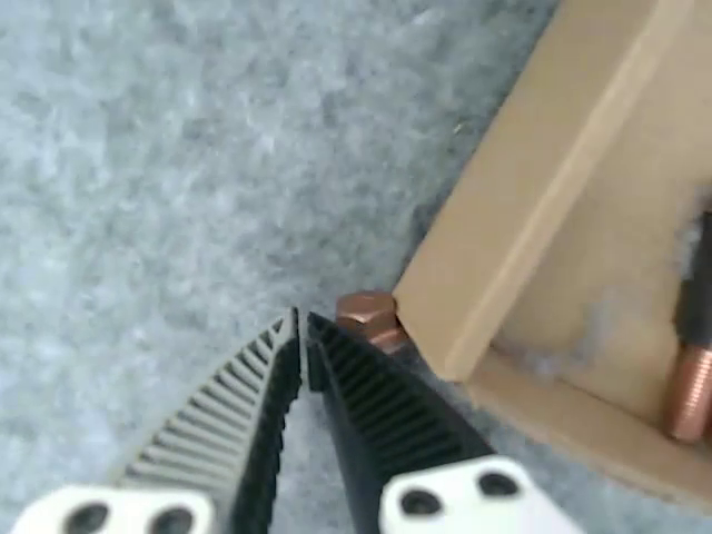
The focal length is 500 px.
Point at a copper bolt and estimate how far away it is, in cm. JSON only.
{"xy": [685, 414], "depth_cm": 13.3}
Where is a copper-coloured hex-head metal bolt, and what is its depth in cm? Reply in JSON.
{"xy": [364, 312], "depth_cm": 11.3}
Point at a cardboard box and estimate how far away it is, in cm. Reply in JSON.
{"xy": [520, 258], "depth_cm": 8.0}
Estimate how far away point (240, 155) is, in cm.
11.3
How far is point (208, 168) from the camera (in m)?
0.113
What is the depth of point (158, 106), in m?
0.110
